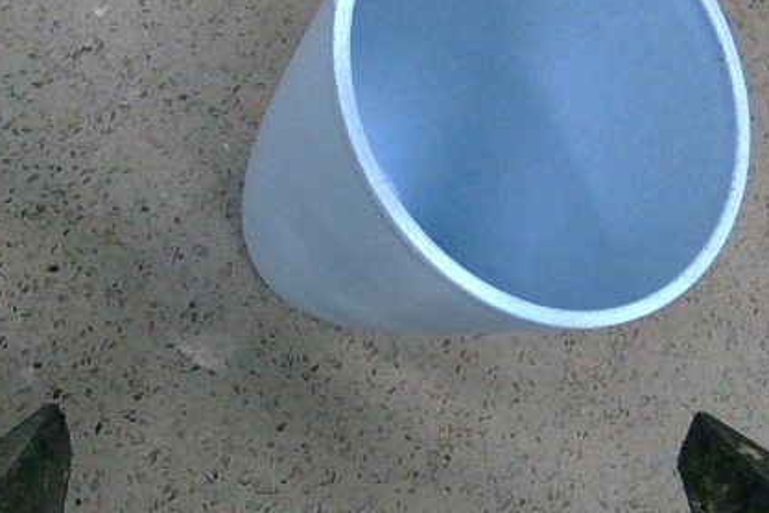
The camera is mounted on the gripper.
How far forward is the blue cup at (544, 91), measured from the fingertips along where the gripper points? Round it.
Around 9 cm forward.
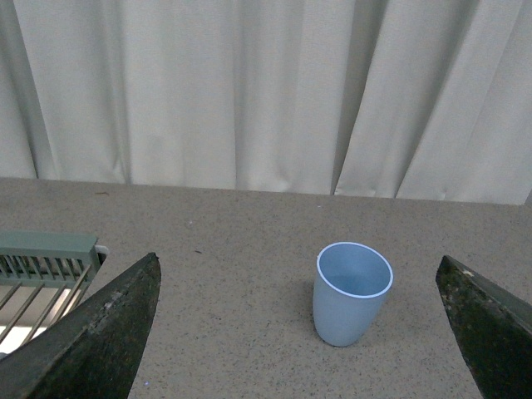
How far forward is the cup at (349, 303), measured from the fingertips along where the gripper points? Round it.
Around 15 cm forward.
